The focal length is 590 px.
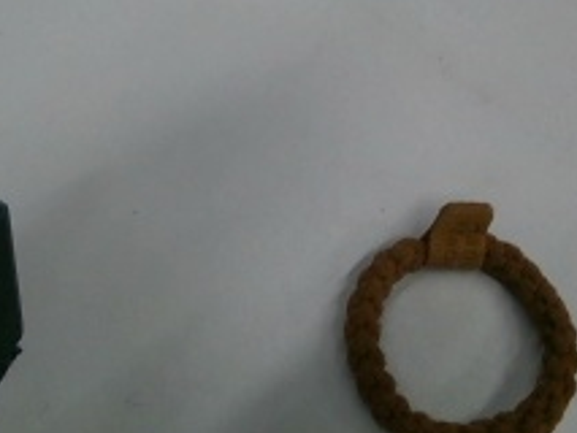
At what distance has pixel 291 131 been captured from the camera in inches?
6.42

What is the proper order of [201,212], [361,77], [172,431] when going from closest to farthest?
[172,431] < [201,212] < [361,77]

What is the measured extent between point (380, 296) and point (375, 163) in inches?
1.59

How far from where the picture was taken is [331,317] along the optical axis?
0.144 m

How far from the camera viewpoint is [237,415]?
133 millimetres

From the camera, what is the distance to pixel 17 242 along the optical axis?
14.1cm

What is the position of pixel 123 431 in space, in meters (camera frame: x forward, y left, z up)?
(0.129, 0.036, -0.047)

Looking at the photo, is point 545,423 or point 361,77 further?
point 361,77

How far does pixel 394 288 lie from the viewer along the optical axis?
0.149 m

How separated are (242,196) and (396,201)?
0.041 meters

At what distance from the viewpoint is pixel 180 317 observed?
0.140m

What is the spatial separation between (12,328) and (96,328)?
0.053 meters

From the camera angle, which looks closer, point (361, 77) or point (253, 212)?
point (253, 212)

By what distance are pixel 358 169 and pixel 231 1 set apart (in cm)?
6.7

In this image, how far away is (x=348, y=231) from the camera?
0.154 meters

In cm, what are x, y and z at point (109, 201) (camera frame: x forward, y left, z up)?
(14.8, 4.6, 0.4)

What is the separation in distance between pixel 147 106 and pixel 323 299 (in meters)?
0.071

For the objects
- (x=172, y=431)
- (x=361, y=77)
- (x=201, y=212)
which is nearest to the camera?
(x=172, y=431)

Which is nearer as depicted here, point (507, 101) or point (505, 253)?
point (505, 253)

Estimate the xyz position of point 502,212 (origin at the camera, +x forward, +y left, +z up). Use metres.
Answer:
(0.162, -0.057, 0.001)

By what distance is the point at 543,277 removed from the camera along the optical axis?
0.479 ft

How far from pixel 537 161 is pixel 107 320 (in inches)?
4.88

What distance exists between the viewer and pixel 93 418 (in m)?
0.129
